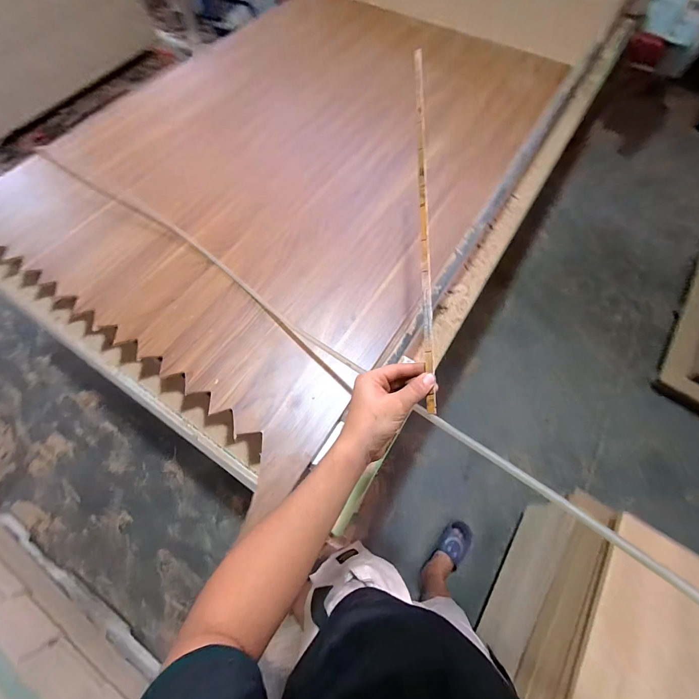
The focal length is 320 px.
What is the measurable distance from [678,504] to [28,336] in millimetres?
3292

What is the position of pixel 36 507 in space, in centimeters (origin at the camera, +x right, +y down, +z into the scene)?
(-136.9, 69.1, 139.2)

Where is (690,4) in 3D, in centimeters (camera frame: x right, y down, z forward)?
(149.0, -150.7, 139.4)

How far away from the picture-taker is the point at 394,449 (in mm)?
1399

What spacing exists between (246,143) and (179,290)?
1.907ft

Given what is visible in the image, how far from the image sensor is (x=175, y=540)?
4.278 feet

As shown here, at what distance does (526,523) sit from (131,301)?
1.413 metres

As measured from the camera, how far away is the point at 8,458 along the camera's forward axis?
4.886 feet

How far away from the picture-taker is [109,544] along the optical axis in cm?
131.5

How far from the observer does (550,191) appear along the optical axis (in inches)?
75.16

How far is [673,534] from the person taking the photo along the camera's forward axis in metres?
1.465

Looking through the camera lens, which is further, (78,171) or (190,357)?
(78,171)

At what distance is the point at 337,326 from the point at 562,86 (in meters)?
1.295

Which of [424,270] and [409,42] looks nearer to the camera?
[424,270]

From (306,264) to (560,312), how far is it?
1.513 m

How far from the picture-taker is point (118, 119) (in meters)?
1.043

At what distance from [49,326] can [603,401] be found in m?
2.222

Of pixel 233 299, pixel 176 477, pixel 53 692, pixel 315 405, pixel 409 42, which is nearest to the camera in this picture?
pixel 315 405

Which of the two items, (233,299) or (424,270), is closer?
(424,270)

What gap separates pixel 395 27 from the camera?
1.147 metres

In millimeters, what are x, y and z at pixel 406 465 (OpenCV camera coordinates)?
(253, 517, 1416)

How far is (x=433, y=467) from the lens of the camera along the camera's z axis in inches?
56.38

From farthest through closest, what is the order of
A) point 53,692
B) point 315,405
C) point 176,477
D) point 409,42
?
point 176,477, point 409,42, point 53,692, point 315,405
